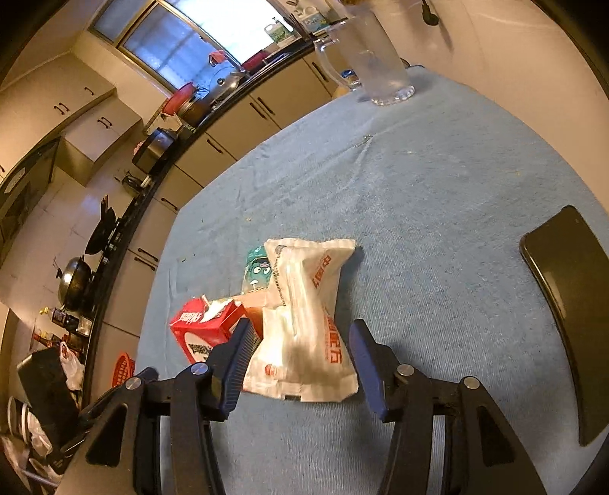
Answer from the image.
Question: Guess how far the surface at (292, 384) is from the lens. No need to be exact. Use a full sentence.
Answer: The surface at (292, 384) sits 5 inches from the camera.

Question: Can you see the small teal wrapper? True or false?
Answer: true

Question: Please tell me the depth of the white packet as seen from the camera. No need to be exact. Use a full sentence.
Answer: From where the picture was taken, the white packet is about 6 inches away.

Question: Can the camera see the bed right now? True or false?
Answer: false

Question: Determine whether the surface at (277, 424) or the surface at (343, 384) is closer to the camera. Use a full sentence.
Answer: In this photo, of the surface at (277, 424) and the surface at (343, 384), the one closer to the camera is the surface at (343, 384).

